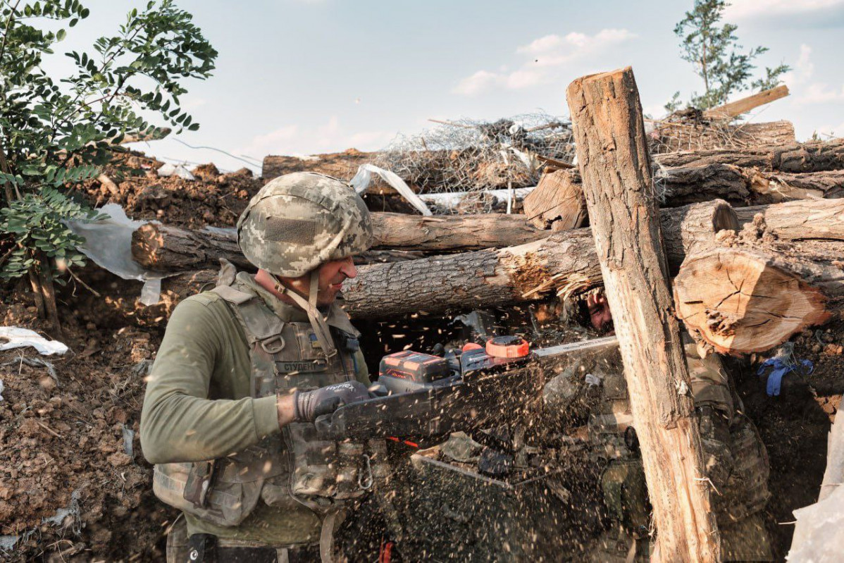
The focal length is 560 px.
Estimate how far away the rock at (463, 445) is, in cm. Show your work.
Opposite edges: (440, 447), (482, 447)
Real size ≈ 29.2 cm
Size in the image = 482 - 440 = 42 px
Distance = focal length × real size / size in the image = 560 × 29.2 / 42 = 389.3 cm
